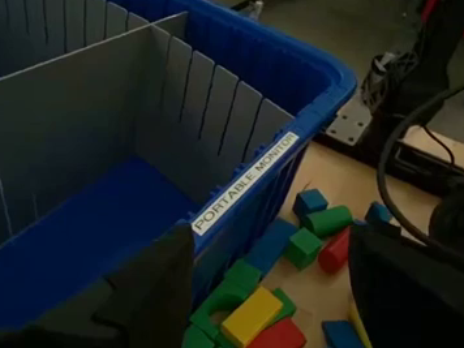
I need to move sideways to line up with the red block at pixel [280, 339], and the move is 3.1 cm to the right.
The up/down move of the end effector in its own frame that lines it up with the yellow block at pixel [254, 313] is 20.8 cm down.
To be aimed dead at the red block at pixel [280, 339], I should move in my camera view down.
